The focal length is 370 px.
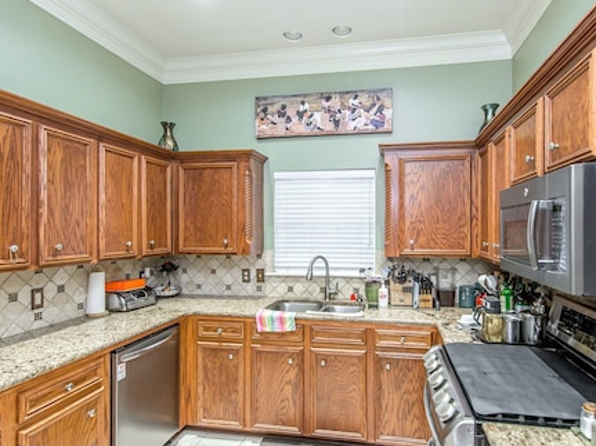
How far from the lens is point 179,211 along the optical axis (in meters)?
3.34

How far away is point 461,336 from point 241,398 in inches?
66.6

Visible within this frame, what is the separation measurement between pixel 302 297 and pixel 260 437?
3.81 feet

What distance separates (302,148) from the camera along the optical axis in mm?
3431

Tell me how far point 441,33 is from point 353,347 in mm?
2576

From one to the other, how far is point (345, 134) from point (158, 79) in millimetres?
1871

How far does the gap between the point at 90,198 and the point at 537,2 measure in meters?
3.18

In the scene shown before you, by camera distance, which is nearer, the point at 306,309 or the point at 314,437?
the point at 314,437

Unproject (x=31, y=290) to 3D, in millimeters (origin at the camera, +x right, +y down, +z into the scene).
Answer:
(-1632, 427, 2420)

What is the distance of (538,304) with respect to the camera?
82.6 inches

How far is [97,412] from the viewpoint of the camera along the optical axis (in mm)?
2062

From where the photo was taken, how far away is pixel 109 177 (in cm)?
268

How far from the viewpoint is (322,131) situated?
3348 millimetres

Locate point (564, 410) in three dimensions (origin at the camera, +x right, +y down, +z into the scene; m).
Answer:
(0.93, 0.65, 1.16)

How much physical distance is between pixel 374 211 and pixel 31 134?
2402 mm

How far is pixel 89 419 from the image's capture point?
2.01 metres

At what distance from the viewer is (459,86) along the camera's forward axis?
3070 mm

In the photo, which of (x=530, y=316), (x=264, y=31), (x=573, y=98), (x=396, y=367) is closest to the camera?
(x=573, y=98)

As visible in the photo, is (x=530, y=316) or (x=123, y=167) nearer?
(x=530, y=316)

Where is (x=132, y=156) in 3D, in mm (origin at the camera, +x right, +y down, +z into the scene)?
(-1214, -484, 2893)

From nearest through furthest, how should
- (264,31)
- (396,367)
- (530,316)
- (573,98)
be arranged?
(573,98) → (530,316) → (396,367) → (264,31)

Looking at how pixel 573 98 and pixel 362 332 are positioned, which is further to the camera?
pixel 362 332

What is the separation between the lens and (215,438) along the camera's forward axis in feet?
9.27
